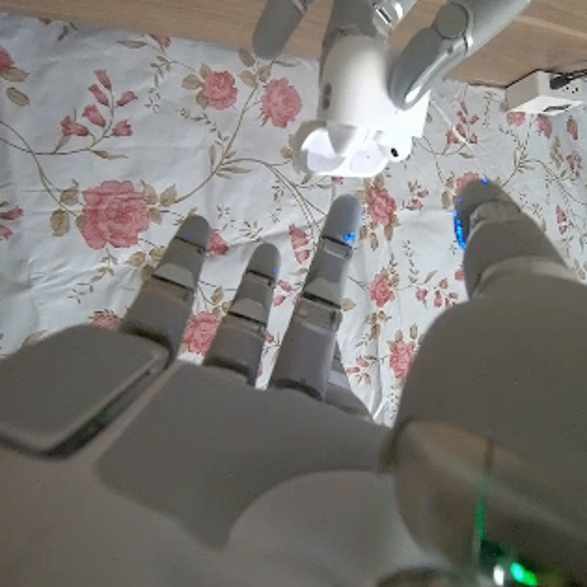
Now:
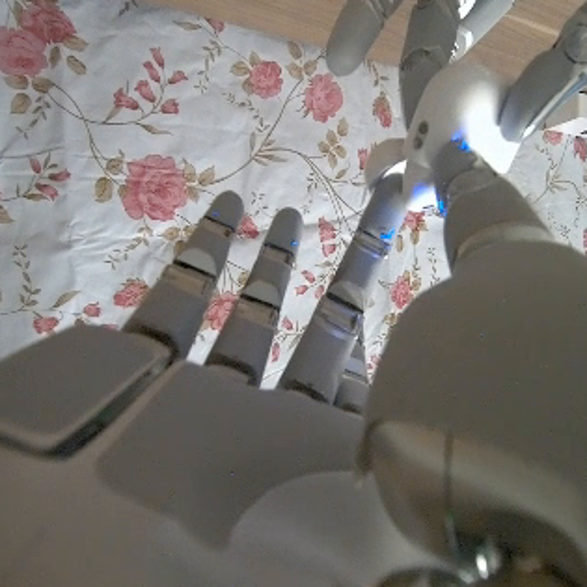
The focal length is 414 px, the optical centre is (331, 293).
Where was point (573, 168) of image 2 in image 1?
[539, 146]
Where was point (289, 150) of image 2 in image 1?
[252, 159]
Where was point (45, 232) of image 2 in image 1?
[2, 274]
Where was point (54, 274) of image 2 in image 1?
[17, 317]
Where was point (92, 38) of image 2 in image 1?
[32, 67]
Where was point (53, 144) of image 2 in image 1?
[1, 181]
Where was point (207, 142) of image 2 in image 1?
[165, 161]
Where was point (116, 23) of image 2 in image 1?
[56, 49]
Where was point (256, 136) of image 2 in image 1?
[215, 150]
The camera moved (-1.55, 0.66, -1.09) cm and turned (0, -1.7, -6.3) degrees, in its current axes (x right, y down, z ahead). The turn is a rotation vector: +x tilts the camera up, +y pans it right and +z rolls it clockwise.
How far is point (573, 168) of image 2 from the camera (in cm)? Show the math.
In image 1: (539, 146)
Lens distortion: small, but non-square pixels can throw off triangulation
Depth by eye ≈ 84.9 cm
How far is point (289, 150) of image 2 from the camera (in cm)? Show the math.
In image 1: (252, 159)
Lens distortion: small, but non-square pixels can throw off triangulation
Depth by eye ≈ 60.6 cm
